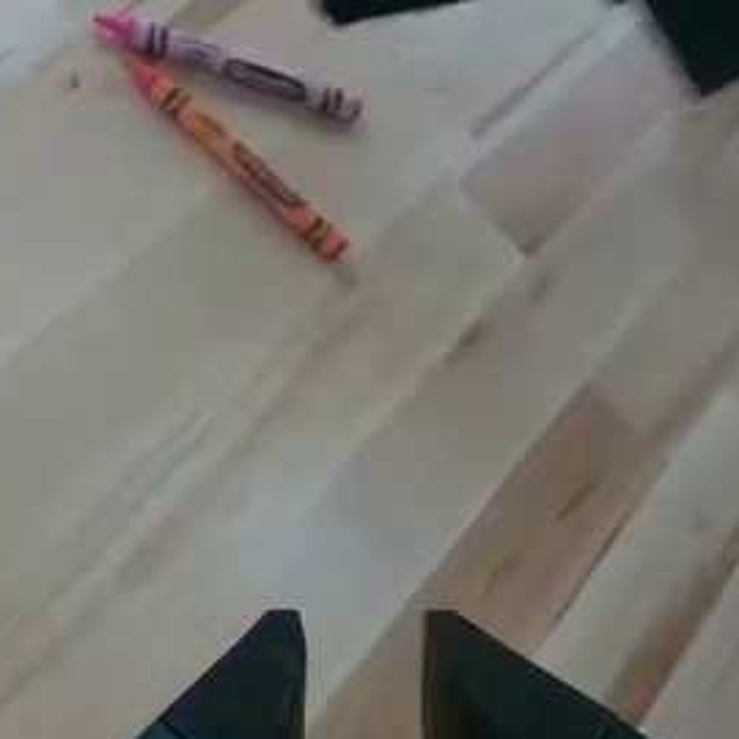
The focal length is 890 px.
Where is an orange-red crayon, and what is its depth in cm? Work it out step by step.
Pixel: (168, 97)
Edges: (124, 56), (342, 254)
Apparent size = √((342 - 124)² + (254 - 56)²) = 294 px
Actual size ≈ 9.4 cm
Depth = focal length · actual size / apparent size = 890 · 9.4 / 294 = 28.5 cm
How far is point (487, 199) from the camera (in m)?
0.32
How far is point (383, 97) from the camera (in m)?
0.32
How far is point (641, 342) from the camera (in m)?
0.33
